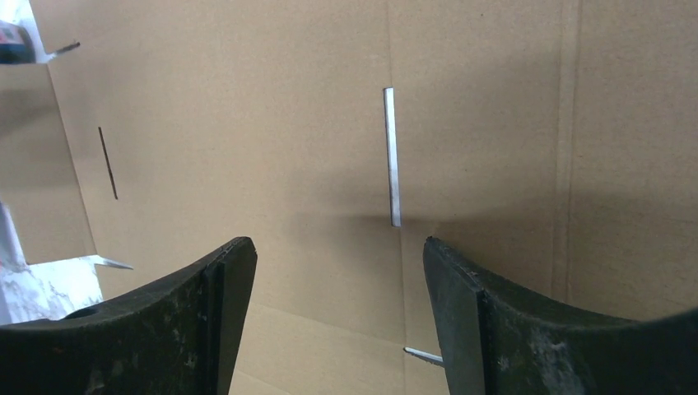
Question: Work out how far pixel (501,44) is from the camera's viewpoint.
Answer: Approximately 122 millimetres.

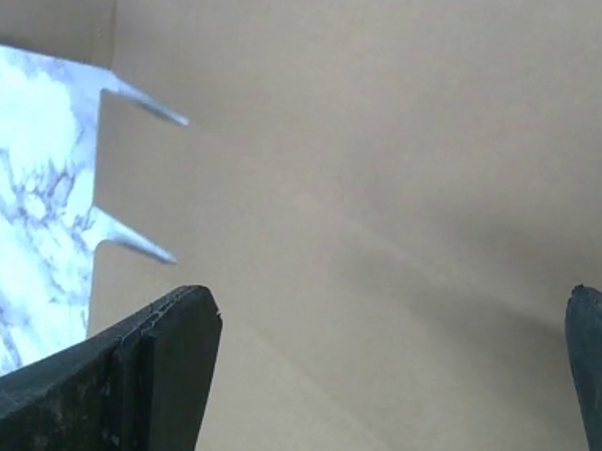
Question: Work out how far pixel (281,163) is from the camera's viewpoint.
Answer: Approximately 231 millimetres.

